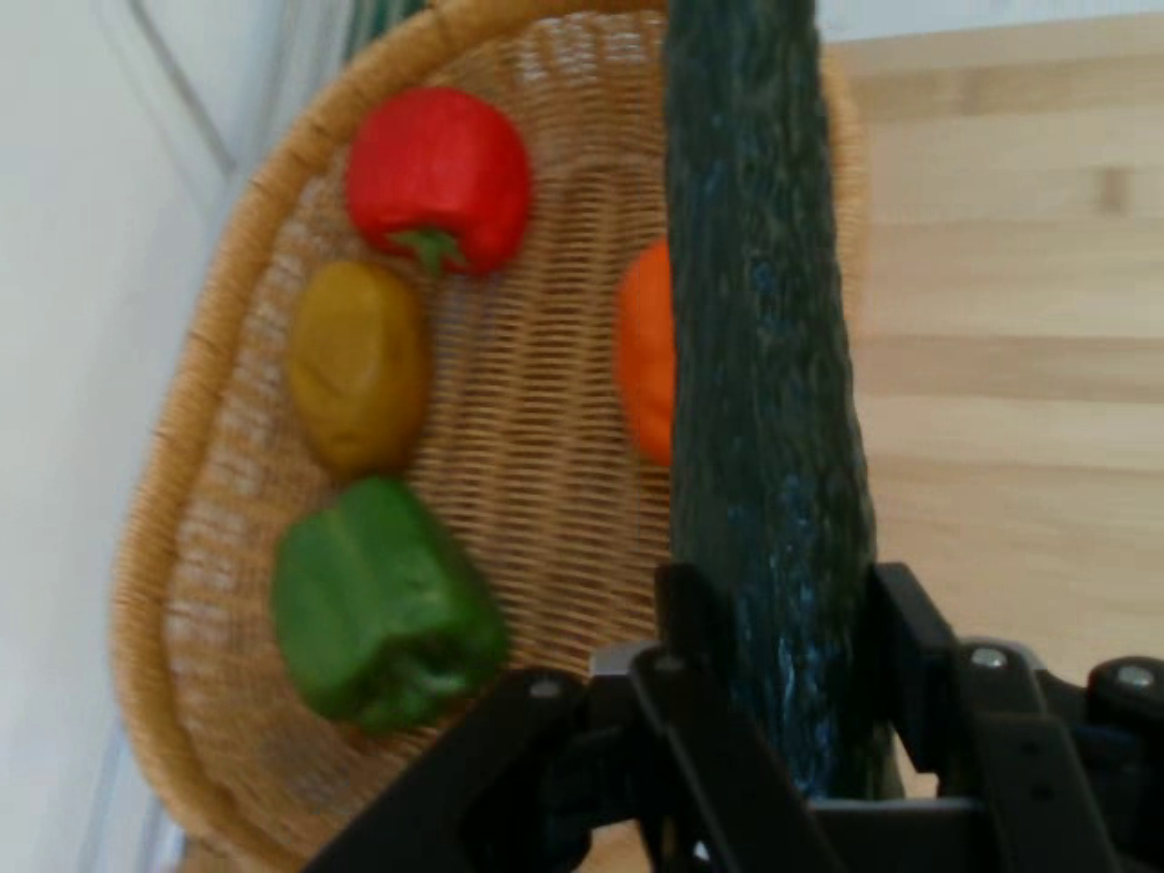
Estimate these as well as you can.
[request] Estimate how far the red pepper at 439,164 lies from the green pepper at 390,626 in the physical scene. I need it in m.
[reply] Just about 0.184 m.
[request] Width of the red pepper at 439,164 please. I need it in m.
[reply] Just about 0.074 m.
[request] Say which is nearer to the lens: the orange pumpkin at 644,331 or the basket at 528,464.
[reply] The orange pumpkin is closer to the camera.
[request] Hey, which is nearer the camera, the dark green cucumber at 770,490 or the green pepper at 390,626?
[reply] That's the dark green cucumber.
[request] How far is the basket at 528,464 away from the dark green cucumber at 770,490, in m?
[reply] 0.275 m
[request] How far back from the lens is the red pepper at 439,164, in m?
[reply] 0.432 m, roughly.
